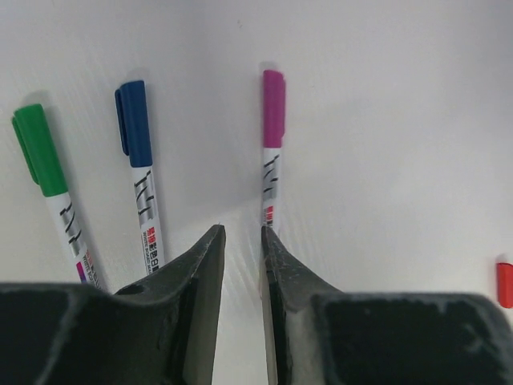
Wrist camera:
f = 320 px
Input: In comparison to the red cap located at (505, 269), how is the pen located at (29, 120) placed relative to the camera: farther or closer?
[A] farther
[B] closer
Output: B
Input: If I nudge the gripper to the left, will it move away from the red cap located at (505, 269)?
[A] No
[B] Yes
Output: B
Input: Which side of the pen located at (29, 120) are the jaws on in the picture, left or right?
[A] right
[B] left
Output: A
Input: To get the red cap located at (505, 269) onto the pen located at (29, 120), is the required image direction down or up?
[A] up
[B] down
Output: A
